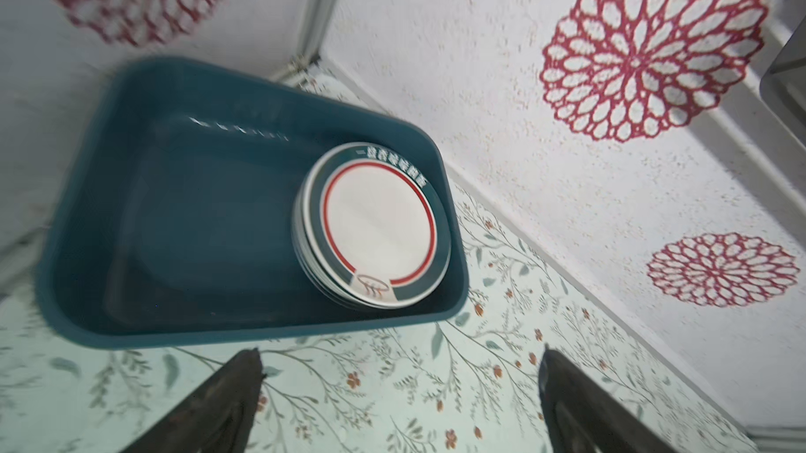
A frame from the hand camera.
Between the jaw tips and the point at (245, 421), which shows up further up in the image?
the jaw tips
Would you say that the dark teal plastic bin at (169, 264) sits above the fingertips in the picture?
yes
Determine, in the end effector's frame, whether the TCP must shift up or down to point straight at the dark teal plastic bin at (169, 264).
down
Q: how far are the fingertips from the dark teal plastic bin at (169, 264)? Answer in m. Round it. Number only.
0.27
